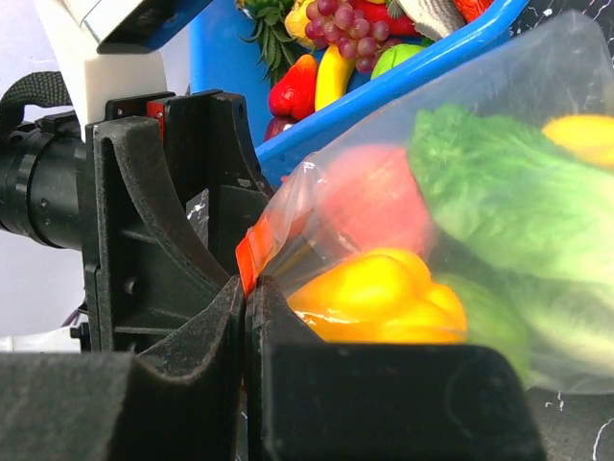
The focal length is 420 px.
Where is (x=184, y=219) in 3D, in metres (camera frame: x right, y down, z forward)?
(-0.044, -0.004, 0.148)

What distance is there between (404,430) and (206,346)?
5.8 cm

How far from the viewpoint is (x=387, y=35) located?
403 mm

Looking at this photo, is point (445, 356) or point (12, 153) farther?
point (12, 153)

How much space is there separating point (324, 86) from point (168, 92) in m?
0.295

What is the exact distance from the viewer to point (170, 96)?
0.181 meters

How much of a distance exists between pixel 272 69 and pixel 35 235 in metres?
0.402

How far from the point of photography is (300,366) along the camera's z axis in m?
0.033

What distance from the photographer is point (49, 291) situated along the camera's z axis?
27.22 inches

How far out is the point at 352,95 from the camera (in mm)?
306

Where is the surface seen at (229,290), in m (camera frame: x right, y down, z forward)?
(-0.023, 0.018, 0.124)

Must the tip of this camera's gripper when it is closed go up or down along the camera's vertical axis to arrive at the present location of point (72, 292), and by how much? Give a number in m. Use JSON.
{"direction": "down", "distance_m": 0.095}

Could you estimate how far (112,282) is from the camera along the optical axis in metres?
0.142

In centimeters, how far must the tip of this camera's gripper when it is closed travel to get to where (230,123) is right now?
9.1

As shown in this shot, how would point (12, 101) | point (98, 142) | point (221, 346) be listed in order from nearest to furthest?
point (221, 346), point (98, 142), point (12, 101)

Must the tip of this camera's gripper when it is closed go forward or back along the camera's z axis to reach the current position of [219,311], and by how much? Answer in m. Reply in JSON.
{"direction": "back", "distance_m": 0.044}

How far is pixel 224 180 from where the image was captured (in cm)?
21.3

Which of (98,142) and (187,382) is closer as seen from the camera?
(187,382)

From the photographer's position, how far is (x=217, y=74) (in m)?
0.468

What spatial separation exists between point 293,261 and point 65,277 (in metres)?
0.690

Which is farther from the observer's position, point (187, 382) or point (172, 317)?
point (172, 317)

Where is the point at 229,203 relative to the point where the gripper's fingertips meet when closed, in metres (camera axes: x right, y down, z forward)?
(-0.019, -0.033, 0.068)

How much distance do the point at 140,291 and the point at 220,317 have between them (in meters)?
0.072

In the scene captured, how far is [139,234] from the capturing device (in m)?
0.141

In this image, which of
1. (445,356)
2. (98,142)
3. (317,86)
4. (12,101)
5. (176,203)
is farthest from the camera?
(317,86)

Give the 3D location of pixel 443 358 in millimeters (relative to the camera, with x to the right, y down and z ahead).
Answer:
(11, 10, 35)
